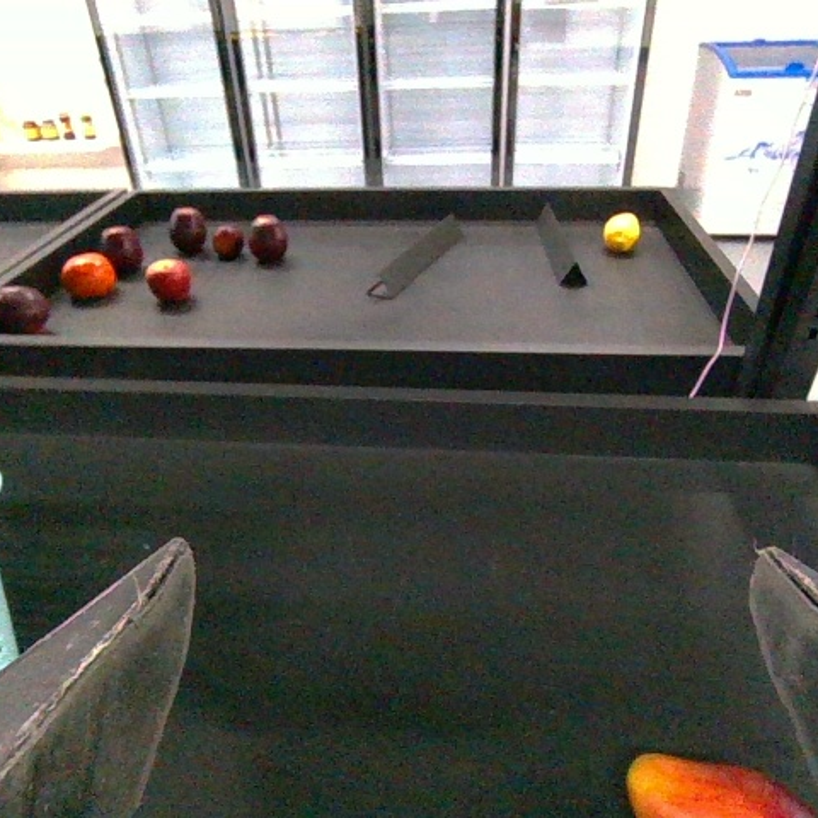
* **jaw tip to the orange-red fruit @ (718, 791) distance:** 0.436 m
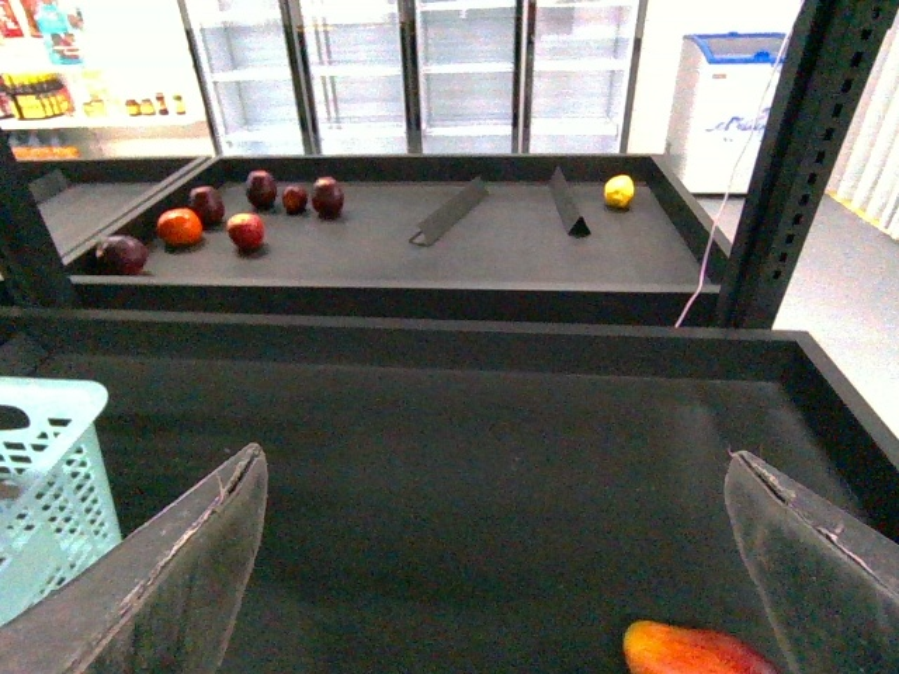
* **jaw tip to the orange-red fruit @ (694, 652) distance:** 0.436 m
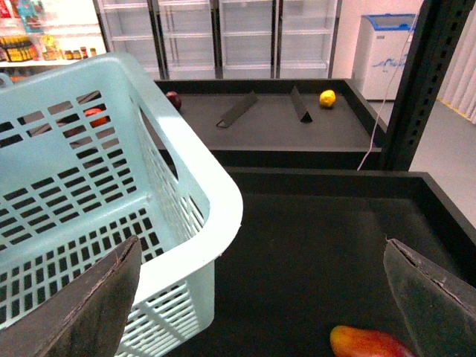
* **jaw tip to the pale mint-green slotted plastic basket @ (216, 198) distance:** 0.073 m
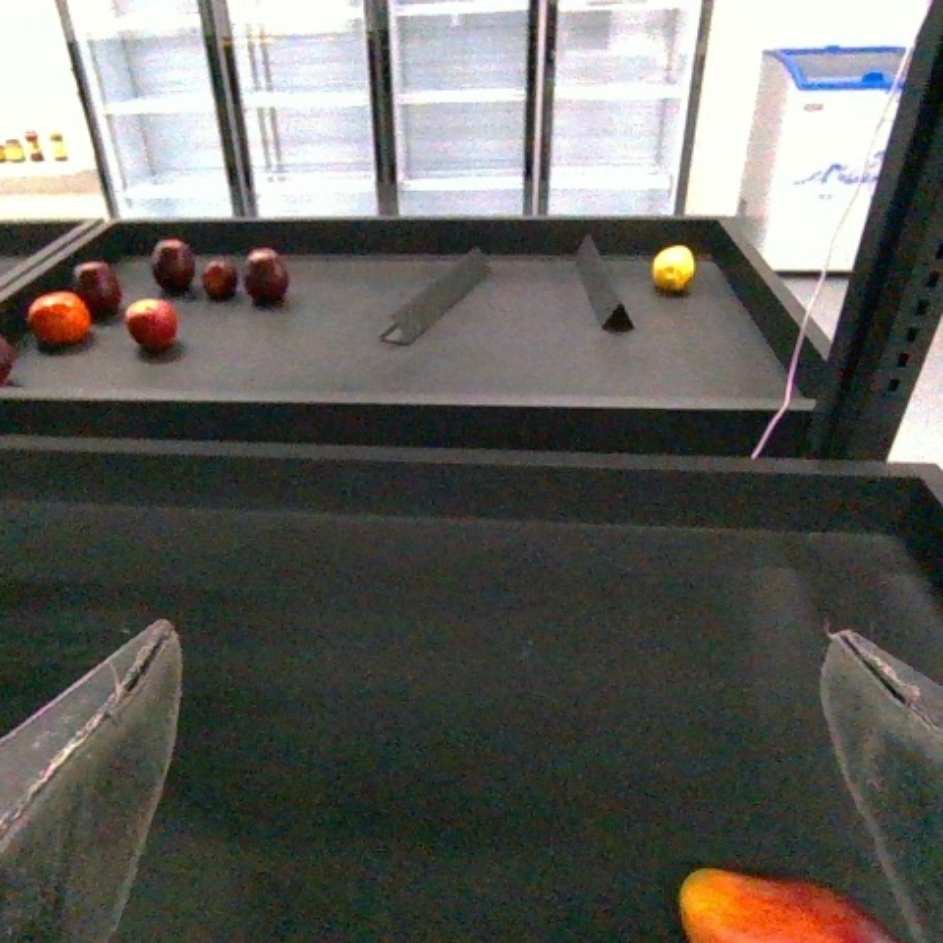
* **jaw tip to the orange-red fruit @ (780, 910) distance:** 0.436 m
